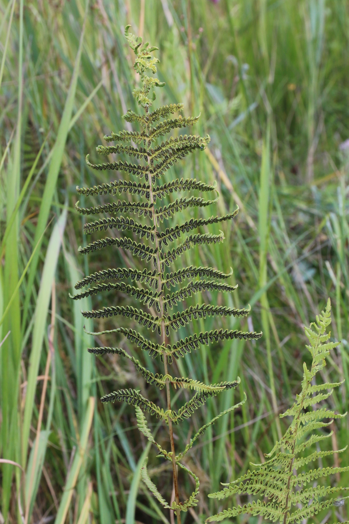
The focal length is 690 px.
Input: Check whether the distance from the camera to pixel (300, 218) is below 40 inches.
Output: Yep
Input: How much is the distance from the green grass blade at (263, 258) to pixel (346, 435)? Measure in inches.
Output: 6.1 inches
Input: Based on this photo, what's the distance between pixel (97, 71) and pixel (54, 94)? Measure in inches.
Output: 2.5 inches
Input: Out of the green grass blade at (263, 258) and pixel (97, 71), which one is the farther away?
Output: Pixel (97, 71)
Input: Pixel (346, 435) or pixel (54, 94), which one's closer?
Output: Pixel (346, 435)
